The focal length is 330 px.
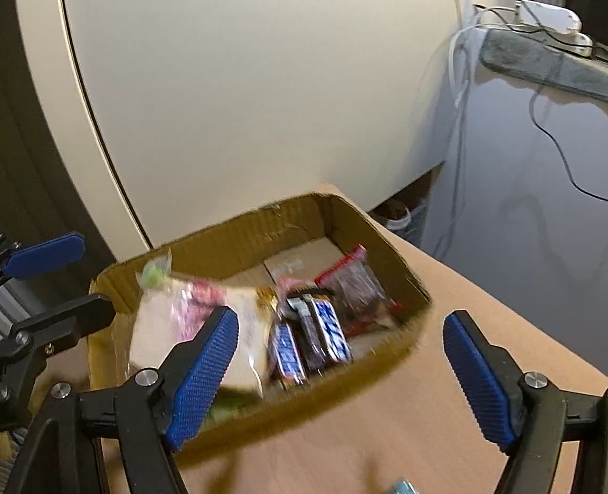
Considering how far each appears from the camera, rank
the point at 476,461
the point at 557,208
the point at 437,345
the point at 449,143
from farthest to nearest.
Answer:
the point at 449,143, the point at 557,208, the point at 437,345, the point at 476,461

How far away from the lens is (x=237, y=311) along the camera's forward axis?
0.752ft

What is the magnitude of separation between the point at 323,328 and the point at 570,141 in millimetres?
551

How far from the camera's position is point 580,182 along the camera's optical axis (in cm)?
43.4

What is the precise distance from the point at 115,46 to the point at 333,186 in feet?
1.098

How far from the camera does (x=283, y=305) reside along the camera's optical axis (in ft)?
0.859

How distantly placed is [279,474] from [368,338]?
0.440 ft

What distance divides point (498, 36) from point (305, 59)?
399 millimetres

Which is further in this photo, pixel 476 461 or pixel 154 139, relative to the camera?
pixel 154 139

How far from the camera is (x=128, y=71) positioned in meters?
0.216

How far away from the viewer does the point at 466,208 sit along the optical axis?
27.46 inches

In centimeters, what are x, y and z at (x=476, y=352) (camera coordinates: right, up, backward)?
(4.9, -3.1, -8.1)

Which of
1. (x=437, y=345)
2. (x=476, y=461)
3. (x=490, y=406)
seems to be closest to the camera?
(x=490, y=406)

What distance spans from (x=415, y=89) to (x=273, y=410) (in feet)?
1.661

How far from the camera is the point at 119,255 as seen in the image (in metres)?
0.300

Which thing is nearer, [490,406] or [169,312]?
[490,406]

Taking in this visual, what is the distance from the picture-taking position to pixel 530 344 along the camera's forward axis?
9.22 inches

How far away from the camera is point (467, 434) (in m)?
0.194

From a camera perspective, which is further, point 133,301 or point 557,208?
point 557,208

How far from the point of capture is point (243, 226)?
0.305m

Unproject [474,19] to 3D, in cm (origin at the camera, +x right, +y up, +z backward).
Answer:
(31.8, 43.6, -44.3)

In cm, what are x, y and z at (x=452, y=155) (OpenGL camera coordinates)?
(33.2, 20.6, -65.8)

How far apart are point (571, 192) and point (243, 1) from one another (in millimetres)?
628
